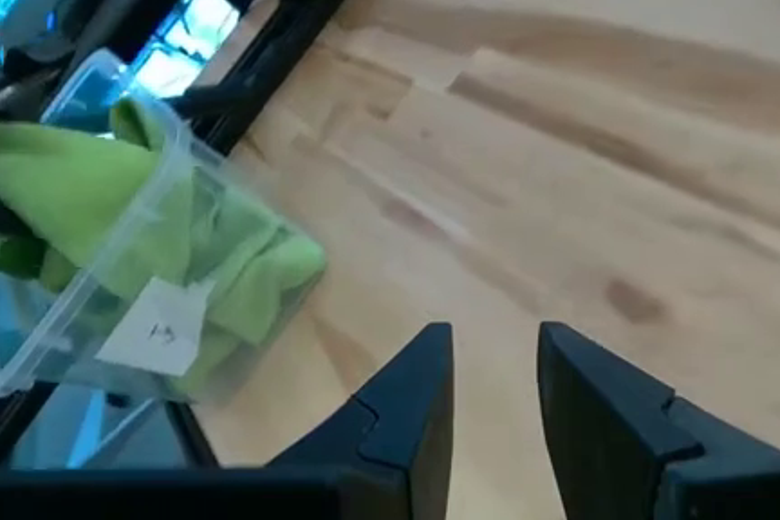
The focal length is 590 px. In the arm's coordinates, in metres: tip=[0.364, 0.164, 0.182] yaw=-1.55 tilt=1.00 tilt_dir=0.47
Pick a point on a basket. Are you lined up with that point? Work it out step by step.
Basket: pixel (130, 309)
Spot straight below the gripper: (725, 471)
Offset right in the image ~ -0.285 m
Offset up in the image ~ 0.098 m
Image right, in the arm's axes = (cos(yaw), sin(yaw)) = (cos(-1.55), sin(-1.55)) = (0.021, -1.000)
Image up, in the arm's axes = (-sin(yaw), cos(yaw)) = (1.000, 0.021)
Move = offset right * image right + offset up * image up = -0.285 * (0.021, -1.000) + 0.098 * (1.000, 0.021) = (0.092, 0.287) m
Target = tip + move = (0.364, 0.164) + (0.092, 0.287) = (0.456, 0.451) m
Distance to move = sqrt(0.092**2 + 0.287**2) = 0.301 m
Lined up (within 0.02 m)? 0.301 >= 0.02, so no
